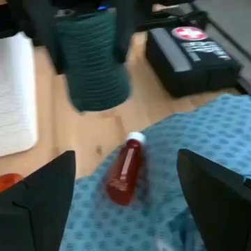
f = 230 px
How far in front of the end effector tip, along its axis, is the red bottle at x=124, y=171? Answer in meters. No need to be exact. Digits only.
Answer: 0.15
